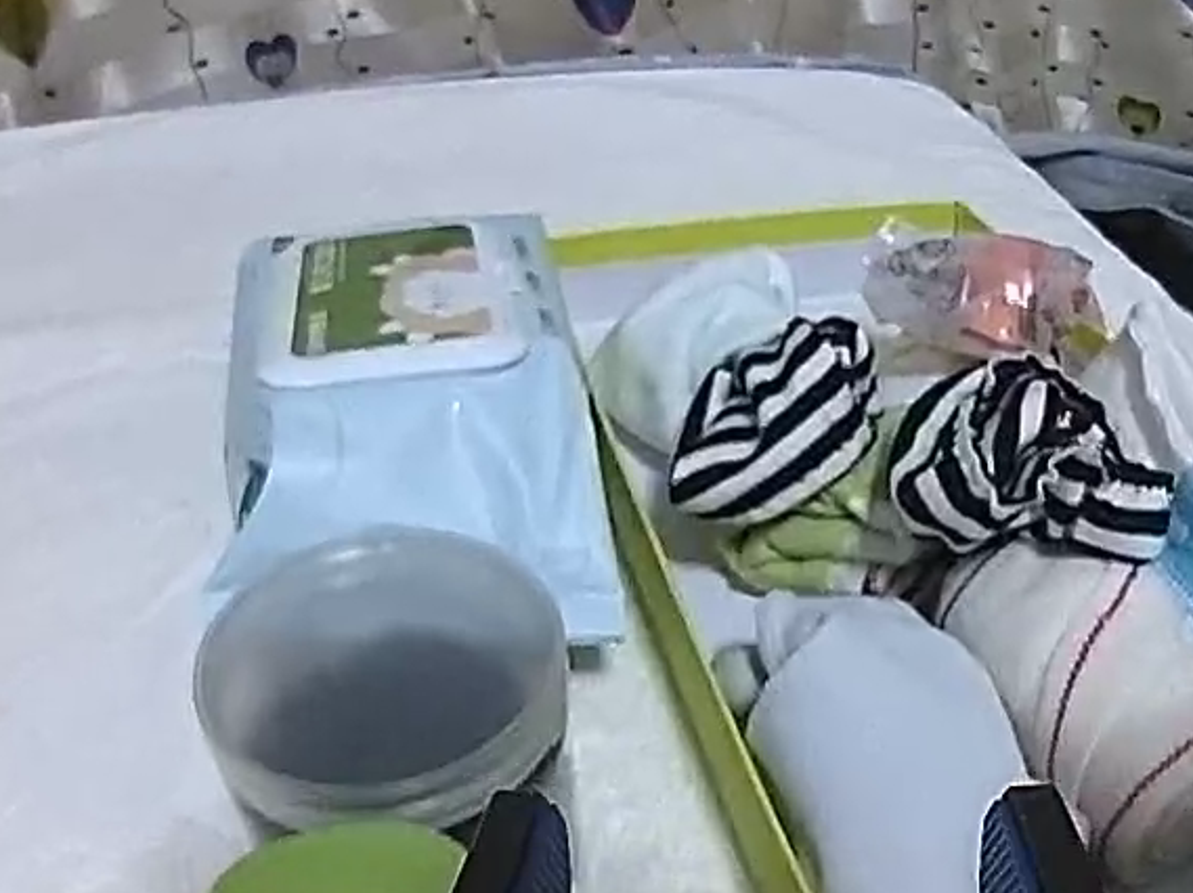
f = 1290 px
the black-and-white striped cloth at pixel (1005, 445) width across:
6 centimeters
the black-and-white striped cloth at pixel (1005, 445) depth estimate:
27 centimeters
